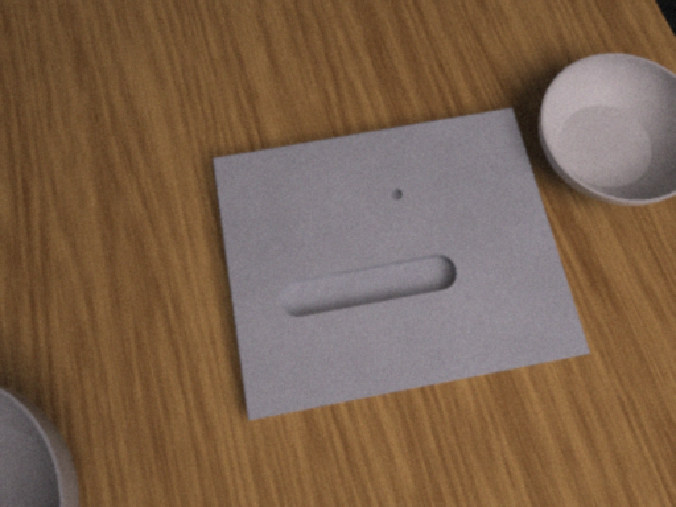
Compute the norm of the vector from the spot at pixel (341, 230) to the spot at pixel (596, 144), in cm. 17.6
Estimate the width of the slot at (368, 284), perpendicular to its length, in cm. 2.2
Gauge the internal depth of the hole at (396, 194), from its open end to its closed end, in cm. 0.4
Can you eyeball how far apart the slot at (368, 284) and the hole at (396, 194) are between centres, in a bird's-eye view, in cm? 6.0
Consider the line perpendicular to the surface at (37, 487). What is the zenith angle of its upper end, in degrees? 0
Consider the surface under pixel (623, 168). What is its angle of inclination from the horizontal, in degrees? 0
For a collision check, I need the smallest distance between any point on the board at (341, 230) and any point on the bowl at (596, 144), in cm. 1.0
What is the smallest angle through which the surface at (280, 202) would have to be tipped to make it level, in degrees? 0
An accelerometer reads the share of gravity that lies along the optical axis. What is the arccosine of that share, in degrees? 17
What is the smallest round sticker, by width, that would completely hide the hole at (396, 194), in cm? 0.7
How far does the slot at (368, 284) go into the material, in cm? 0.8
